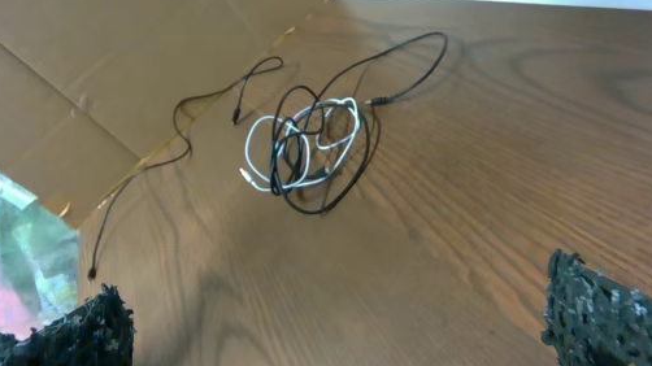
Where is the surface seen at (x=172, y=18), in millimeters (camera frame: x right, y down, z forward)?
(-322, -344, 860)

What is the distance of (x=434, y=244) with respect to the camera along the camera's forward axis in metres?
0.403

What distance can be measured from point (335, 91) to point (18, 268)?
2.685 feet

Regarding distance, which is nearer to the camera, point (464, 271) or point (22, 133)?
point (464, 271)

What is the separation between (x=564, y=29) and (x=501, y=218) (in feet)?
0.879

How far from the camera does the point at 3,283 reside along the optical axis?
935 millimetres

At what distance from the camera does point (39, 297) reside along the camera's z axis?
0.984 metres

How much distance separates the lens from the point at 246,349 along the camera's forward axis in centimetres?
44.9

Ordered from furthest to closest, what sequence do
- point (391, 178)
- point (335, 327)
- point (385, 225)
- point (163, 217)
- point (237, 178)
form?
point (163, 217) → point (237, 178) → point (391, 178) → point (385, 225) → point (335, 327)

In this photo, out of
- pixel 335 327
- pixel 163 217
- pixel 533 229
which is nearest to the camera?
pixel 533 229

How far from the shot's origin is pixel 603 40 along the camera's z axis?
44.3 cm

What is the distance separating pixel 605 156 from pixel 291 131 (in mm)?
427

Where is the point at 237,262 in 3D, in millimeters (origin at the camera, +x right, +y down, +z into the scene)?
(-115, 103, 548)

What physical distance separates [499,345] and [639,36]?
347 mm

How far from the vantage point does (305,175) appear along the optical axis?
1.901 ft

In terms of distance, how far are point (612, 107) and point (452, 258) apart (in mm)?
207

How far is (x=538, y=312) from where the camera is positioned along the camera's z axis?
12.46 inches

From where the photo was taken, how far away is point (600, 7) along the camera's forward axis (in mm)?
477

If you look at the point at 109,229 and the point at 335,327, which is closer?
the point at 335,327

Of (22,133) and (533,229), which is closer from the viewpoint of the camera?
(533,229)

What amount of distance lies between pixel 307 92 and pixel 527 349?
54.4cm

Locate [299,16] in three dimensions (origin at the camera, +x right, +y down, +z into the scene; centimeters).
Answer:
(-6.3, -39.5, 97.7)

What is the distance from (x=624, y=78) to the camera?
1.314 ft
